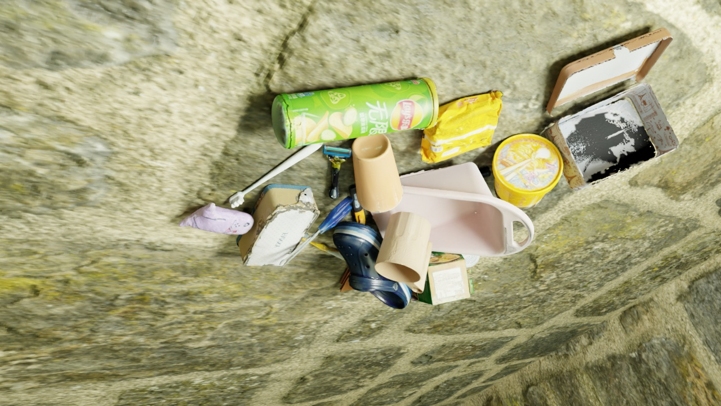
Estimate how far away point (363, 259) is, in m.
0.95
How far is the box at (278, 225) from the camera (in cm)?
87.3
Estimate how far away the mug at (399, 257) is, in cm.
93.6
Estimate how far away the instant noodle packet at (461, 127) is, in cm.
81.9
